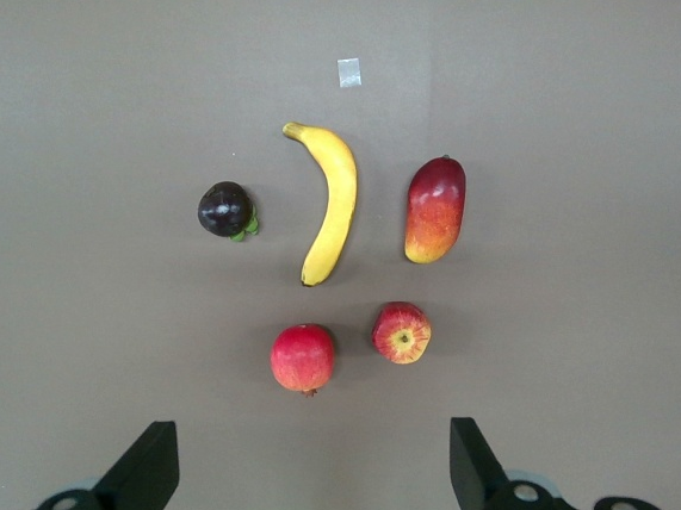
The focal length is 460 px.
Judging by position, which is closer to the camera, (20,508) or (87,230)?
(87,230)

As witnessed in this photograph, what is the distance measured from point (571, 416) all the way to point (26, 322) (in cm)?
72.3

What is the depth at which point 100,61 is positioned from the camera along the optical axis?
20.81 inches

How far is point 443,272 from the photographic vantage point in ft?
1.861

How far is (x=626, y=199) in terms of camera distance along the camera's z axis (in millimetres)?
541

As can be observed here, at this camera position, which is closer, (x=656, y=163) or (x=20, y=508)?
(x=656, y=163)

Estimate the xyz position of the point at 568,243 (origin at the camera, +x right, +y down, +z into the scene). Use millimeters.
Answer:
(276, -14, 554)

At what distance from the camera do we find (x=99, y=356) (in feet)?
1.987

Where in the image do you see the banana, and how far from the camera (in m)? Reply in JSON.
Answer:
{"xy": [330, 203], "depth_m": 0.536}

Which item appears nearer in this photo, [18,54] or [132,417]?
[18,54]

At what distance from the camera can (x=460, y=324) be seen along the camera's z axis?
58.0cm

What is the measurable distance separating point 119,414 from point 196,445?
0.363 feet

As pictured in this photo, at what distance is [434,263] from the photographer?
566 millimetres

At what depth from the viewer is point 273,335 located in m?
0.592

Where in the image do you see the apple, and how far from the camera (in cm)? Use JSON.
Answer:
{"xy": [402, 331], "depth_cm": 52.6}

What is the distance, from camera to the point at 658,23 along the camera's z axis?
50.1 centimetres

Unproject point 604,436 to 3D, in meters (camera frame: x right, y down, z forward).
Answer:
(0.351, 0.242, 0.606)

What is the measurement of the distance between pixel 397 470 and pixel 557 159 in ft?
1.481
